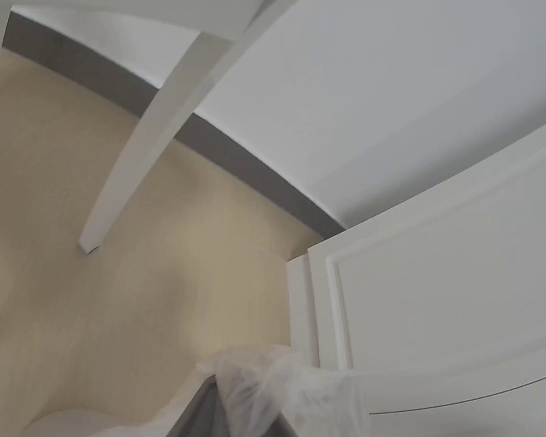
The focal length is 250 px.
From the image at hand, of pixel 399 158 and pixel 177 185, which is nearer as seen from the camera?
pixel 177 185

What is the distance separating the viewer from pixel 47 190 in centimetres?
29.6

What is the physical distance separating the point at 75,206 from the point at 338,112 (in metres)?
0.592

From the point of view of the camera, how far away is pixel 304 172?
73.5 centimetres

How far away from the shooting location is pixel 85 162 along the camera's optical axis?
1.221 feet

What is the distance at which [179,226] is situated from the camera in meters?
0.480

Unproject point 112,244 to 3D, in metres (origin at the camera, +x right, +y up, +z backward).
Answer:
(-0.259, -0.039, -0.351)

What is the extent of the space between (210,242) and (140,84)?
387 millimetres

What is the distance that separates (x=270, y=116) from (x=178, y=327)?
50.0 cm

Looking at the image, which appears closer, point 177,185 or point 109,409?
point 109,409

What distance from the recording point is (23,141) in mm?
287

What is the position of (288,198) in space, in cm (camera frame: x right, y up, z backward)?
(5.1, 6.5, -80.9)

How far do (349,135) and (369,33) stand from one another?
0.254m

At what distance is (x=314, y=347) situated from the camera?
524 mm

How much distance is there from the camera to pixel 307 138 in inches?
25.36

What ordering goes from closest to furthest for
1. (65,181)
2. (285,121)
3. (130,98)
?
(65,181) → (130,98) → (285,121)

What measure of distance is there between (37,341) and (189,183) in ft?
1.447

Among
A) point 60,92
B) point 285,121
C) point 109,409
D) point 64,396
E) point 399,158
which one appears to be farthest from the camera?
point 399,158

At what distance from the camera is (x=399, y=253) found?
49.0 centimetres

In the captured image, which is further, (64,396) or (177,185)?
(177,185)

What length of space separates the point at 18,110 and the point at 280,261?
0.707 m

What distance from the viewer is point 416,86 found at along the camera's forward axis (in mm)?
535

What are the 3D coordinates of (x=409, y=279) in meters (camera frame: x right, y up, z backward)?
(0.267, -0.111, -0.452)
